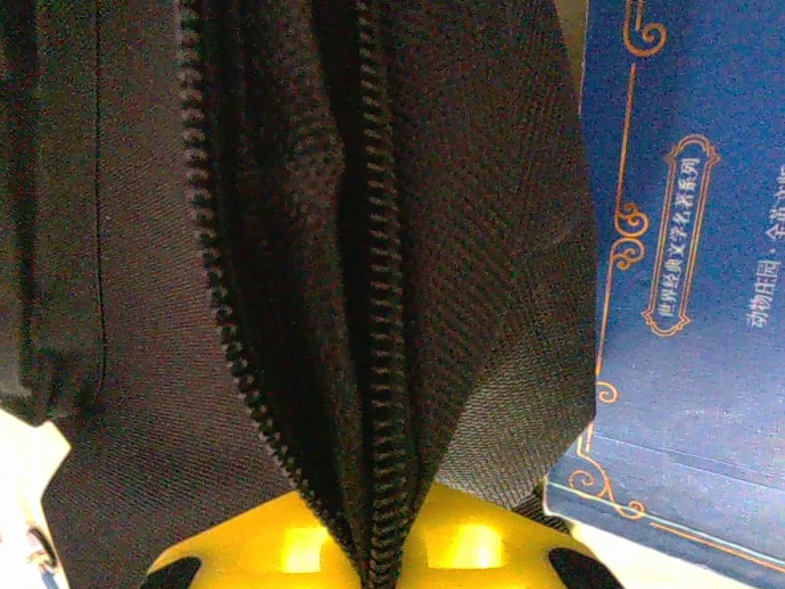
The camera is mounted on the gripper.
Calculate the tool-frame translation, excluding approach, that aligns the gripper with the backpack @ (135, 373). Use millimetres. Aligning the claw with the backpack @ (135, 373) in the end effector's frame takes 96 millimetres to the left and 47 millimetres down.
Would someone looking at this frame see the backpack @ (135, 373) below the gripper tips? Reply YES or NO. NO.
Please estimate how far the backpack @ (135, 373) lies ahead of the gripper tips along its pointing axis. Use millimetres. The forward offset of the backpack @ (135, 373) from the gripper's fingertips along the approach axis is 110 millimetres.
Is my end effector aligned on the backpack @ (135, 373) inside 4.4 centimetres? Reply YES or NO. NO
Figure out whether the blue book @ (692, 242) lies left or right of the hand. Relative to the end effector, the blue book @ (692, 242) falls on the right.
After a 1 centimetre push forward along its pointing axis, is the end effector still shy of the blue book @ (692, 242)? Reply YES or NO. YES
